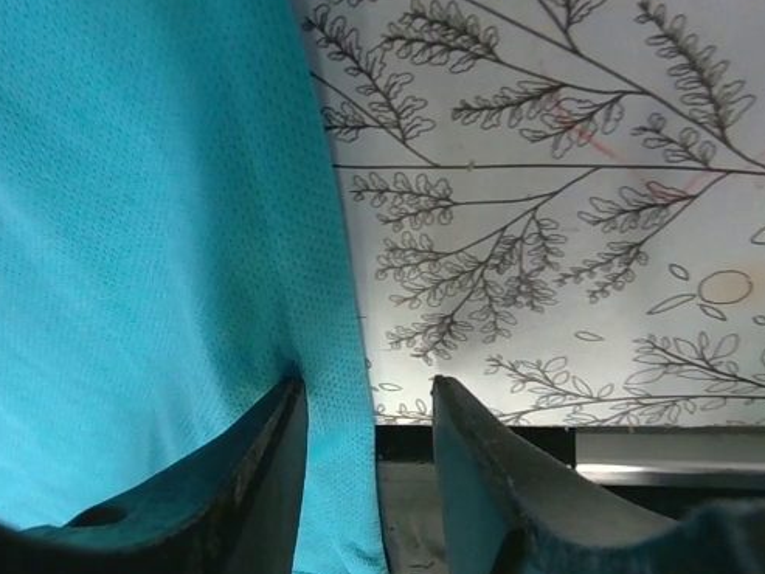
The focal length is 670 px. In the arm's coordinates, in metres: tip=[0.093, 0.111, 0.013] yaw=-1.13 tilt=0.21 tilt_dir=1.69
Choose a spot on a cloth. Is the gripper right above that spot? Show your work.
Cloth: pixel (30, 273)
Where the gripper would land: (378, 350)
Gap right in the picture ≈ -0.083 m
Gap up in the picture ≈ 0.014 m
Picture right, in the arm's axes = (cos(yaw), sin(yaw)) = (cos(-1.13), sin(-1.13)) = (0.427, -0.904)
Picture up, in the arm's axes = (-sin(yaw), cos(yaw)) = (0.904, 0.427)
Move = gap right × picture right + gap up × picture up = -0.083 × (0.427, -0.904) + 0.014 × (0.904, 0.427) = (-0.023, 0.081) m
Goal = tip + move = (0.093, 0.111) + (-0.023, 0.081) = (0.070, 0.192) m
Distance to move = √((-0.023)² + 0.081²) = 0.084 m
Lined up (within 0.02 m)? 0.084 ≥ 0.02, so no
